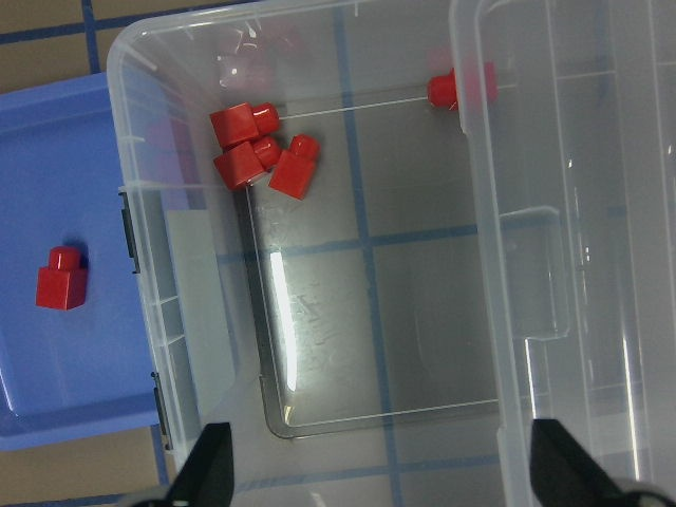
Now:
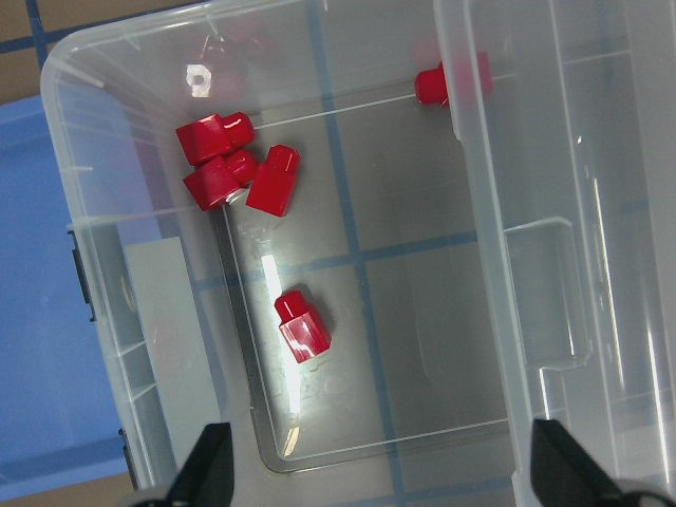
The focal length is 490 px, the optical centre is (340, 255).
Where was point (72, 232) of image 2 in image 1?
[123, 194]
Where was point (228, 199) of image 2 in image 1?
[252, 181]
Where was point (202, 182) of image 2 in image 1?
[230, 163]
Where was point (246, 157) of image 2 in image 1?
[271, 144]
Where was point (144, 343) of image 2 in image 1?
[177, 298]
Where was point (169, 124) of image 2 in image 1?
[204, 109]
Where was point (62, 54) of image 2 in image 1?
[128, 38]
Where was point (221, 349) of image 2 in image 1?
[236, 318]
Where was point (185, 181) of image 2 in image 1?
[215, 161]
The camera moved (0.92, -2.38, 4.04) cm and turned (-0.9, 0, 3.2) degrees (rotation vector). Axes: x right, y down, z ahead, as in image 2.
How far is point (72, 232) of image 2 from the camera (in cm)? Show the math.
Same point in image 1: (123, 194)
Lens distortion: small
Without the rotation = (123, 194) rotated by (0.9, 0, -3.2) degrees = (119, 198)
Shift in x = 119 - 72 = 47 px
Pixels from centre = 119 - 340 = -221 px
Depth = (focal length * move right - pixels from centre * move ahead) / shift = (490 * 0.92 - (-221) * 4.04) / 47 = (450.8 - (-892.84)) / 47 = 1343.64 / 47 = 28.6 cm
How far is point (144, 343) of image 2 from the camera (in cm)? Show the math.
Same point in image 1: (177, 298)
Lens distortion: small
Without the rotation = (177, 298) rotated by (0.9, 0, -3.2) degrees = (180, 299)
Shift in y = 299 - 343 = -44 px
Pixels from centre = 299 - 255 = 44 px
Depth = (focal length * move down - pixels from centre * move ahead) / shift = (490 * (-2.38) - 44 * 4.04) / (-44) = (-1166.2 - 177.76) / (-44) = -1343.96 / (-44) = 30.5 cm
